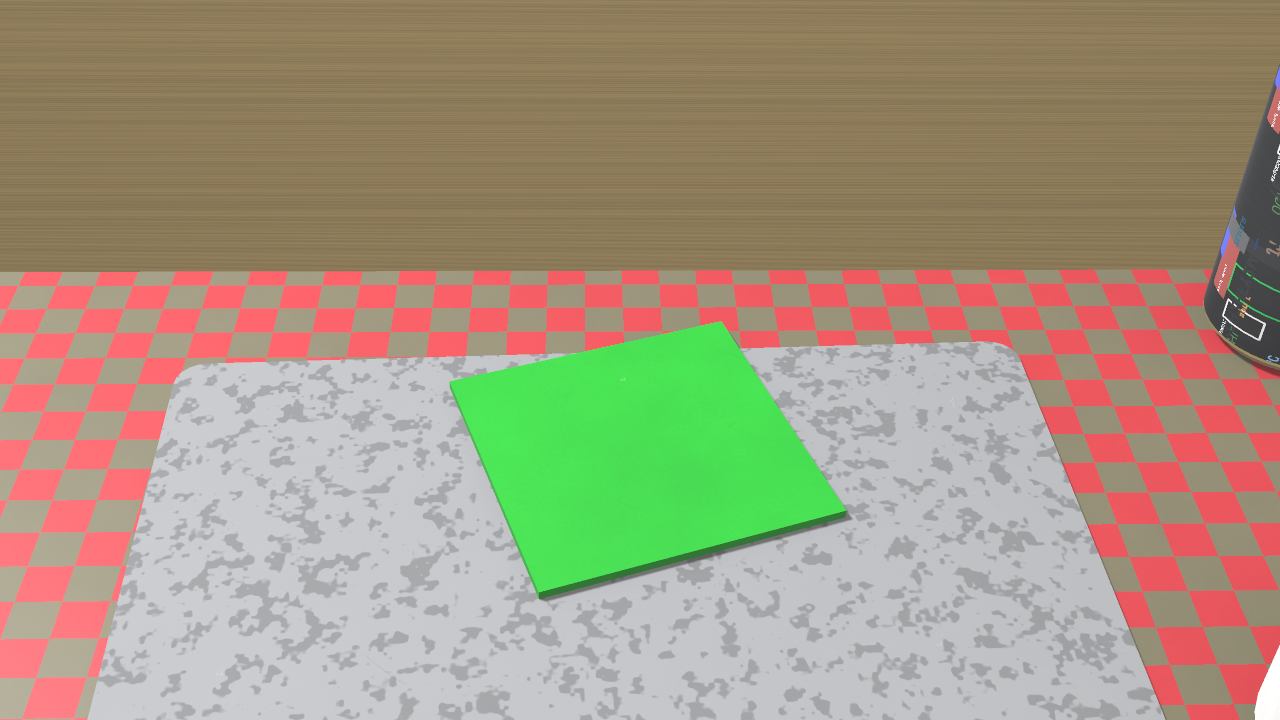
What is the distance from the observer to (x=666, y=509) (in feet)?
1.369

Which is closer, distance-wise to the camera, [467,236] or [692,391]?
[692,391]

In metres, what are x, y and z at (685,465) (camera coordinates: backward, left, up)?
(-0.431, -0.013, -0.030)

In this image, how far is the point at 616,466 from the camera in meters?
0.430

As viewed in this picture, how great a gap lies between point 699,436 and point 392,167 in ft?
1.665

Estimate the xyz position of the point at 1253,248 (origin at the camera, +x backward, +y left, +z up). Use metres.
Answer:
(-0.457, -0.185, 0.034)

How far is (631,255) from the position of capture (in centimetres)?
94.7

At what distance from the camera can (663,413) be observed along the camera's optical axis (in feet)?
1.469

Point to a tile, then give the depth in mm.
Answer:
(639, 457), 433 mm

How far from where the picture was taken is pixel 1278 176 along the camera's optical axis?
44.0 cm

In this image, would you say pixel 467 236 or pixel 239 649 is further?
pixel 467 236

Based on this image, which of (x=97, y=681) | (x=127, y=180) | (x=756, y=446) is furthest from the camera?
(x=127, y=180)

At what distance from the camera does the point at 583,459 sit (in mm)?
432

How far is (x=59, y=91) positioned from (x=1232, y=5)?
662mm

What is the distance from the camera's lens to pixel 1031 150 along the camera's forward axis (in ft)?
2.973

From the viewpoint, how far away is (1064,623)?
392 mm

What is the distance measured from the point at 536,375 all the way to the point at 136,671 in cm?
14.5

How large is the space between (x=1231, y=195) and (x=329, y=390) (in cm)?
66.7
